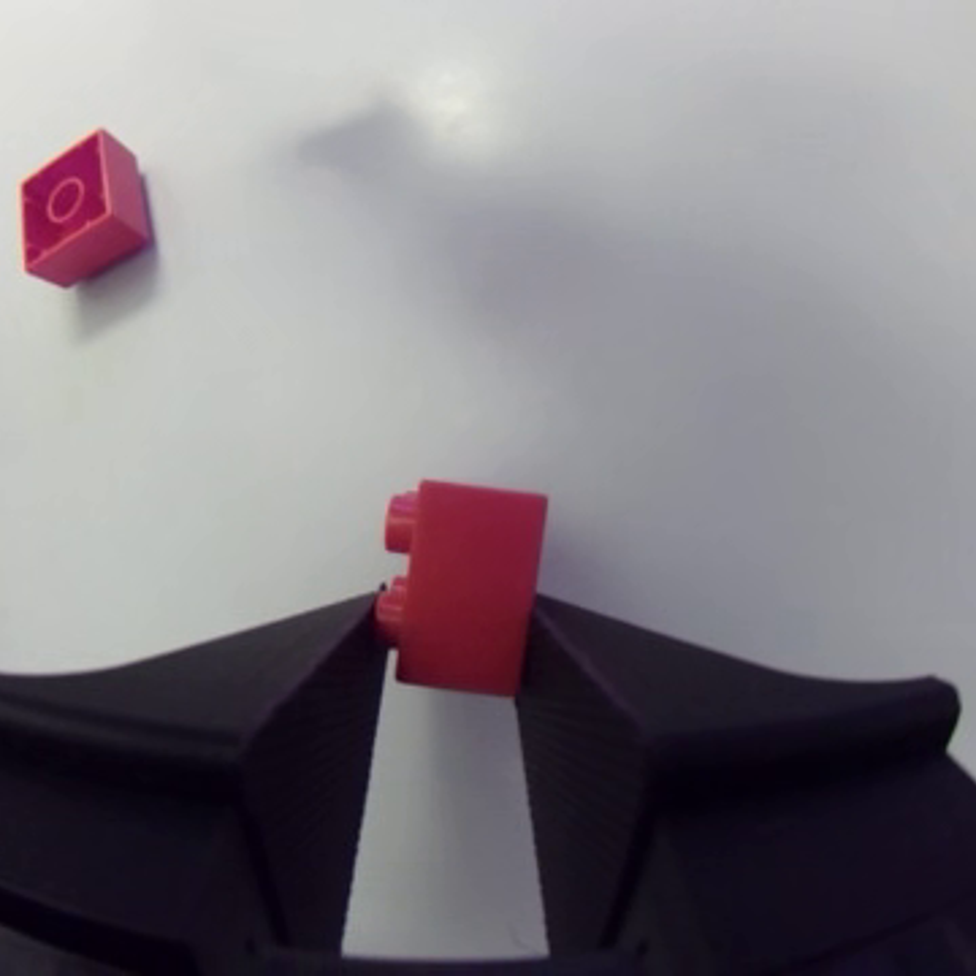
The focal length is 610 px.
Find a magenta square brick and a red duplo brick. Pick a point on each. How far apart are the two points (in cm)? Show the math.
Magenta square brick: pixel (82, 193), depth: about 13.3 cm
Red duplo brick: pixel (467, 530), depth: about 8.9 cm
Difference across the image: about 12.7 cm
Depth difference = 13.3 - 8.9 = 4.4 cm
Straight-line distance = sqrt(difference across the image^2 + depth difference^2) = sqrt(12.7^2 + 4.4^2) = 13.4 cm
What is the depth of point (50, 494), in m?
0.150
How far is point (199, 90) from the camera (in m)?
0.154
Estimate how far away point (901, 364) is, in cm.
12.6
